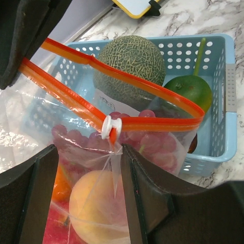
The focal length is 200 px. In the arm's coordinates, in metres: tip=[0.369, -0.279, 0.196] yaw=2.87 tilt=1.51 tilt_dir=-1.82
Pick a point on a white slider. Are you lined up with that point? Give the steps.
White slider: at (109, 129)
Spot straight below the gripper: (129, 206)
Error right in the image ≈ 0.021 m (measured parallel to the ground, though from here the point appears left of the landing spot)
Error up in the image ≈ 0.001 m
Image right, in the arm's axes = (cos(yaw), sin(yaw)) = (cos(2.87), sin(2.87)) = (-0.963, 0.268)
Image up, in the arm's axes = (-sin(yaw), cos(yaw)) = (-0.268, -0.963)
Move = error right × image right + error up × image up = 0.021 × (-0.963, 0.268) + 0.001 × (-0.268, -0.963) = (-0.020, 0.005) m
Goal = tip + move = (0.369, -0.279) + (-0.020, 0.005) = (0.349, -0.274) m
Distance to move = √((-0.020)² + 0.005²) = 0.021 m
Lined up (within 0.02 m)? 0.021 ≥ 0.02, so no
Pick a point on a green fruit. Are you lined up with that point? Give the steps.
Green fruit: at (188, 90)
Spot straight below the gripper: (129, 206)
Error right in the image ≈ 0.112 m
Error up in the image ≈ 0.136 m
Image right, in the arm's axes = (cos(yaw), sin(yaw)) = (cos(2.87), sin(2.87)) = (-0.963, 0.268)
Image up, in the arm's axes = (-sin(yaw), cos(yaw)) = (-0.268, -0.963)
Move = error right × image right + error up × image up = 0.112 × (-0.963, 0.268) + 0.136 × (-0.268, -0.963) = (-0.144, -0.101) m
Goal = tip + move = (0.369, -0.279) + (-0.144, -0.101) = (0.225, -0.380) m
Distance to move = √((-0.144)² + (-0.101)²) = 0.176 m
Lined up (within 0.02 m)? 0.176 ≥ 0.02, so no
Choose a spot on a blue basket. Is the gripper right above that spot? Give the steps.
Blue basket: at (227, 100)
Spot straight below the gripper: (129, 206)
Error right in the image ≈ 0.144 m
Error up in the image ≈ 0.091 m
Image right, in the arm's axes = (cos(yaw), sin(yaw)) = (cos(2.87), sin(2.87)) = (-0.963, 0.268)
Image up, in the arm's axes = (-sin(yaw), cos(yaw)) = (-0.268, -0.963)
Move = error right × image right + error up × image up = 0.144 × (-0.963, 0.268) + 0.091 × (-0.268, -0.963) = (-0.163, -0.049) m
Goal = tip + move = (0.369, -0.279) + (-0.163, -0.049) = (0.206, -0.328) m
Distance to move = √((-0.163)² + (-0.049)²) = 0.170 m
Lined up (within 0.02 m)? 0.170 ≥ 0.02, so no
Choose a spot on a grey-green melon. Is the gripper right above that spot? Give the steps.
Grey-green melon: at (129, 57)
Spot straight below the gripper: (129, 206)
Error right in the image ≈ 0.038 m
Error up in the image ≈ 0.167 m
Image right, in the arm's axes = (cos(yaw), sin(yaw)) = (cos(2.87), sin(2.87)) = (-0.963, 0.268)
Image up, in the arm's axes = (-sin(yaw), cos(yaw)) = (-0.268, -0.963)
Move = error right × image right + error up × image up = 0.038 × (-0.963, 0.268) + 0.167 × (-0.268, -0.963) = (-0.081, -0.151) m
Goal = tip + move = (0.369, -0.279) + (-0.081, -0.151) = (0.288, -0.430) m
Distance to move = √((-0.081)² + (-0.151)²) = 0.171 m
Lined up (within 0.02 m)? 0.171 ≥ 0.02, so no
